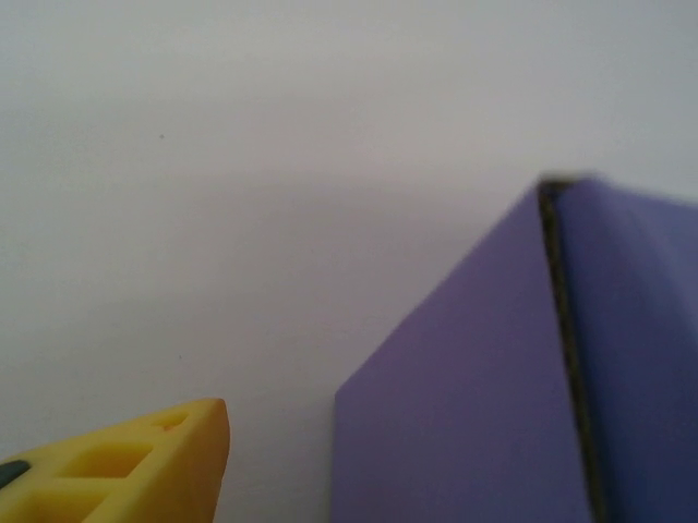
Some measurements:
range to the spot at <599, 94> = 21.6 centimetres
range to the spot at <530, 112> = 20.0 centimetres
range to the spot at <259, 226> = 14.7 centimetres
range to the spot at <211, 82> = 17.3 centimetres
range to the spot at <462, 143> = 18.3 centimetres
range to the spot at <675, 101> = 22.5 centimetres
